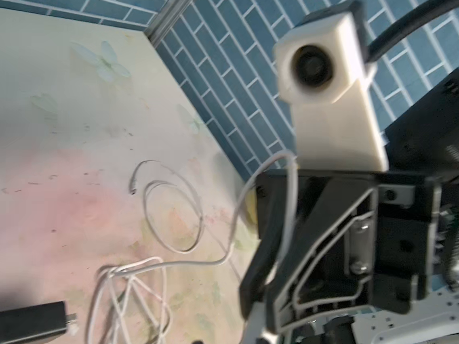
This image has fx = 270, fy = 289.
- Determine the axial distance between the fingertips and the black plug adapter.
(a) 4.7 inches (b) 3.3 inches (c) 6.7 inches (d) 2.3 inches
- (b)
- quick check: the black plug adapter left or right of the tool tip
(a) right (b) left
- (b)
